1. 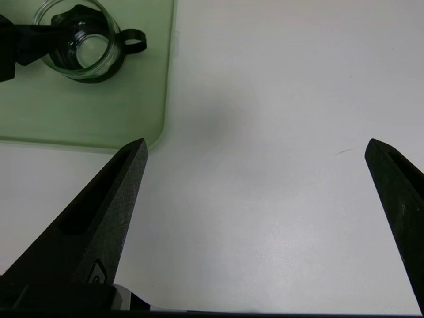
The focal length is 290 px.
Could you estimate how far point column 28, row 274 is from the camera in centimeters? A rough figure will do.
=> 6cm
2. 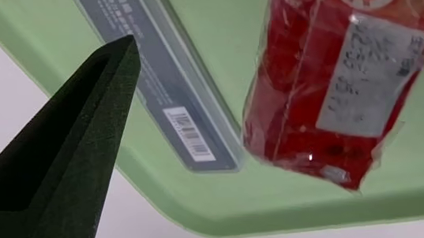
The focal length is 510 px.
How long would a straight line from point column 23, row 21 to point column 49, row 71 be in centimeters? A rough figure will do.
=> 3cm
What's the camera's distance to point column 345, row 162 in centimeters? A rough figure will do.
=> 10cm
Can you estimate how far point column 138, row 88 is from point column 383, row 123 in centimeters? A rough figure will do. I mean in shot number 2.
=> 17cm
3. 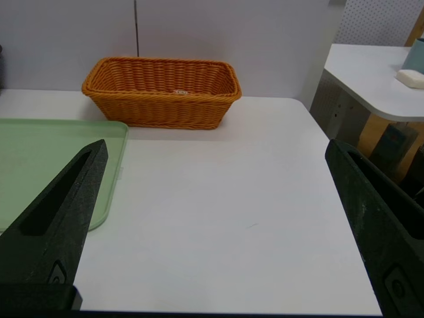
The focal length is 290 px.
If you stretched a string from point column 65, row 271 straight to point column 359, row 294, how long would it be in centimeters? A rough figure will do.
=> 34cm
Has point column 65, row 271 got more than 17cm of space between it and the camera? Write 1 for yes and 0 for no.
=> 0
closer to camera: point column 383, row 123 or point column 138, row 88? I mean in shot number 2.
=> point column 383, row 123
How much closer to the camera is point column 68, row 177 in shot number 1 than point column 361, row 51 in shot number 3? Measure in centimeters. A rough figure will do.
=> 83cm
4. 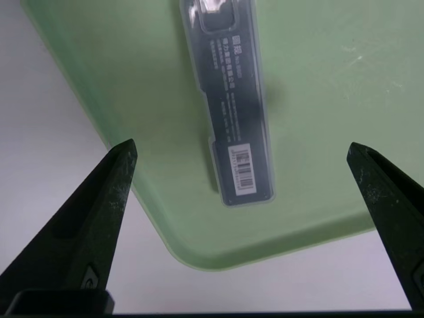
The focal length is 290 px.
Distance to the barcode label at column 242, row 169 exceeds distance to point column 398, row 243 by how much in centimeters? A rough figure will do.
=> 9cm
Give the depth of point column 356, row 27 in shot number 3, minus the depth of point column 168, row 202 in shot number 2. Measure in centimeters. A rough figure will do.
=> 105cm
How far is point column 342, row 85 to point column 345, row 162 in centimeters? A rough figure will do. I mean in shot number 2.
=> 2cm
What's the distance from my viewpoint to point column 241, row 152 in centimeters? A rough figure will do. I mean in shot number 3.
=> 53cm
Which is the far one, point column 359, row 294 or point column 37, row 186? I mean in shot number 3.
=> point column 37, row 186
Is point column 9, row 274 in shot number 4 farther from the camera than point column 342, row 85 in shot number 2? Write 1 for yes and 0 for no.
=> 0
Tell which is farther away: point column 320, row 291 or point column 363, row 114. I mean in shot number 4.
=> point column 320, row 291
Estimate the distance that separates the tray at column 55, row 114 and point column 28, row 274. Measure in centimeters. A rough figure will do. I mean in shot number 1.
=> 30cm
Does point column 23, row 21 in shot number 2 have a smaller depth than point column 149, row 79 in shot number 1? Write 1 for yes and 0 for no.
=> 1
